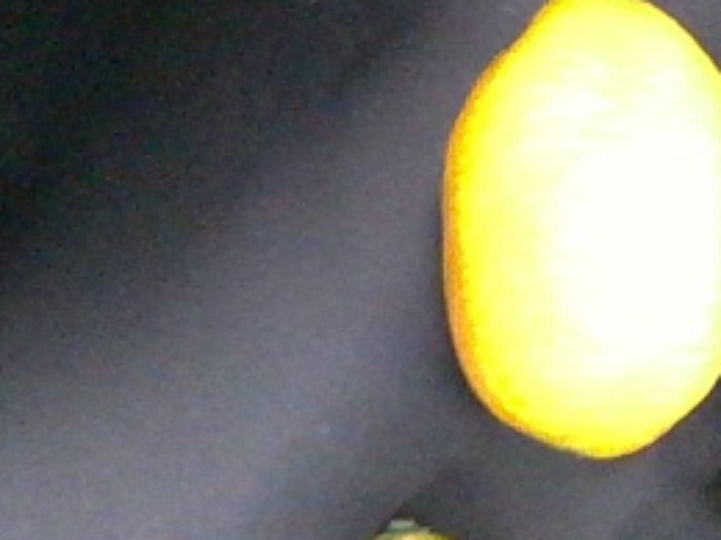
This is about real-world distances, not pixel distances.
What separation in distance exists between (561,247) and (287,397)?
0.08 m

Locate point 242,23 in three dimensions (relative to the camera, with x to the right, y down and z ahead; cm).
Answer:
(-2.5, -5.3, 23.2)

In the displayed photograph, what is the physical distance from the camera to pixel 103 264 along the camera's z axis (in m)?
0.23

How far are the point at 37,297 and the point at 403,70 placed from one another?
9.1cm

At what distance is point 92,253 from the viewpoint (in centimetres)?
23.2

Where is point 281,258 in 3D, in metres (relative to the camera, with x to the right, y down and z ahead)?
(-0.017, -0.003, 0.231)

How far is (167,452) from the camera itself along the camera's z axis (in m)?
0.23

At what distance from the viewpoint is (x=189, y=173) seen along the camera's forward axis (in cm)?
23.2

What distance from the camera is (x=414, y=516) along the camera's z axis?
0.755 feet

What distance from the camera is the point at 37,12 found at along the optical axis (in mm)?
232

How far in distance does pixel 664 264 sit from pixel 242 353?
91 mm

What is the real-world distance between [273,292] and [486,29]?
71 millimetres

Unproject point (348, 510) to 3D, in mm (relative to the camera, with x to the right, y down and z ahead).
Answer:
(-3, 49, 230)

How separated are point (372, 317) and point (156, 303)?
0.04m

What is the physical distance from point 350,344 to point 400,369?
0.45 inches

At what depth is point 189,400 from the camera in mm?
231

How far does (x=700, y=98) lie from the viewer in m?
0.18

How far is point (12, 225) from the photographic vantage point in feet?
0.76
